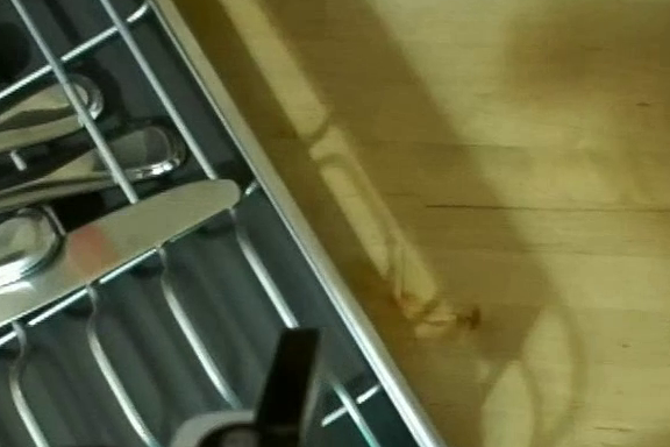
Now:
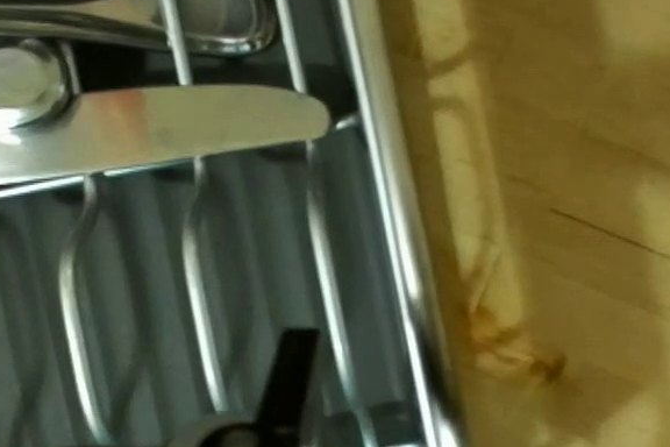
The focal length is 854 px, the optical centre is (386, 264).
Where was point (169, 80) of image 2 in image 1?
[123, 204]
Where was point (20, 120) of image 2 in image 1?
[31, 263]
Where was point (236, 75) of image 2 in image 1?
[168, 186]
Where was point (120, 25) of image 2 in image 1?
[78, 179]
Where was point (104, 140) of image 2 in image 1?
[92, 257]
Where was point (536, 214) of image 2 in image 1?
[418, 213]
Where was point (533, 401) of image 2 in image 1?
[467, 346]
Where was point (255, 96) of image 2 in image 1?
[183, 192]
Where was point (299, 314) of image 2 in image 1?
[268, 335]
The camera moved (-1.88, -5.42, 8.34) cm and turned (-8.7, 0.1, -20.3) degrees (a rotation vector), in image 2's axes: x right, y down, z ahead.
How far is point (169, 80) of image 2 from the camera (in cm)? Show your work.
Same point in image 1: (123, 204)
Lens distortion: small
Corrected for the turn = (123, 204) rotated by (8.7, -0.1, 20.3) degrees = (175, -18)
Parallax in y = -18 − 80 = -98 px
Pixels from centre = -18 − 264 = -282 px
Depth = (focal length × move down − pixels from centre × move ahead) / parallax = (854 × (-5.42) − (-282) × 8.34) / (-98) = (-4628.68 − (-2351.88)) / (-98) = -2276.8 / (-98) = 23.2 cm
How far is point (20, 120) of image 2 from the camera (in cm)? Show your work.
Same point in image 1: (31, 263)
Lens distortion: small
Corrected for the turn = (31, 263) rotated by (8.7, -0.1, 20.3) degrees = (67, 8)
Parallax in y = 8 − 120 = -112 px
Pixels from centre = 8 − 264 = -256 px
Depth = (focal length × move down − pixels from centre × move ahead) / parallax = (854 × (-5.42) − (-256) × 8.34) / (-112) = (-4628.68 − (-2135.04)) / (-112) = -2493.64 / (-112) = 22.3 cm
